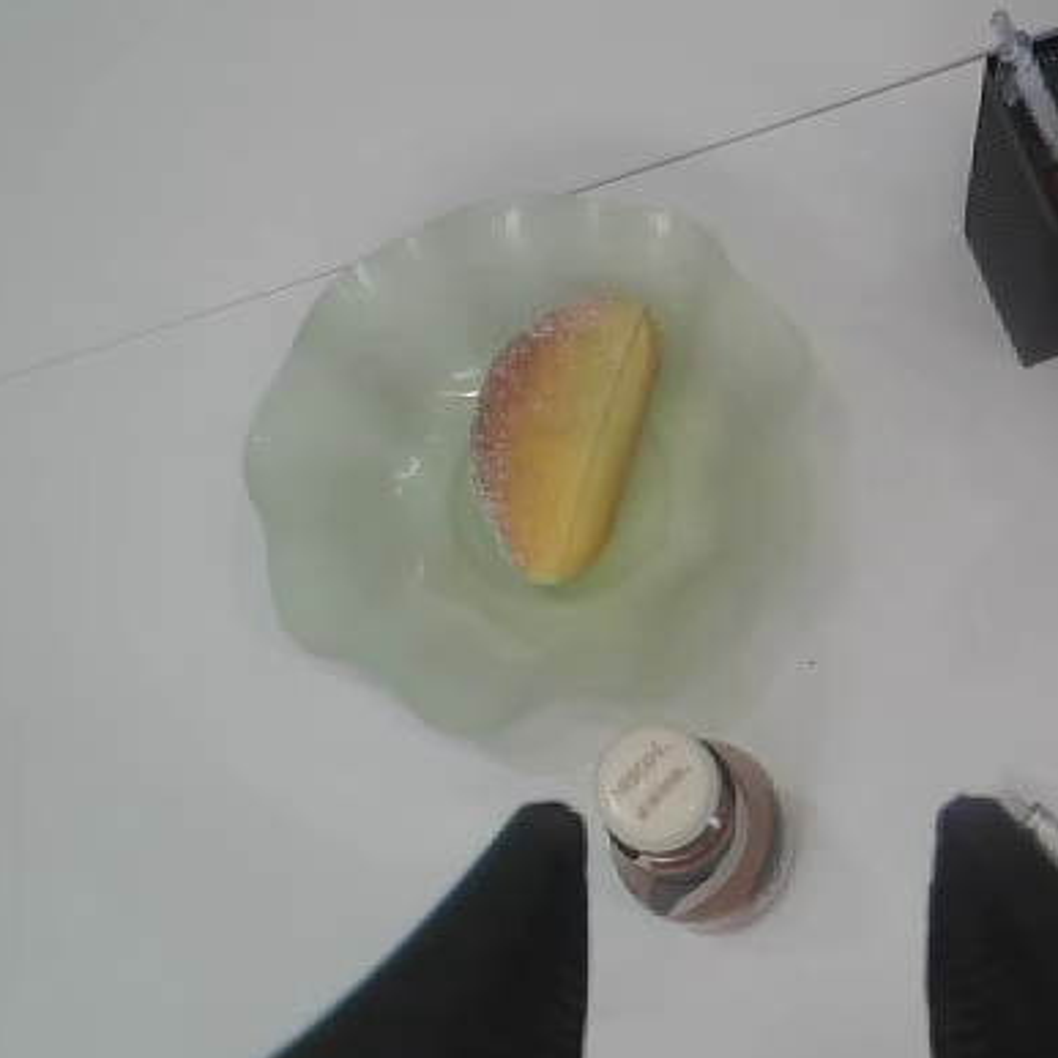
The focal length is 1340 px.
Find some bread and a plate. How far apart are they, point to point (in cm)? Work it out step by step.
Bread: at (561, 403), depth ≈ 50.1 cm
Plate: at (392, 580), depth ≈ 52.7 cm
Offset across the image ≈ 9.7 cm
Depth offset = 52.7 − 50.1 = 2.6 cm
Total distance = √(offset across the image² + depth offset²) = √(9.7² + 2.6²) = 10.0 cm
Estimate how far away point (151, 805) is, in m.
0.531
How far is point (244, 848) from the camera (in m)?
0.521
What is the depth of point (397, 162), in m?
0.621
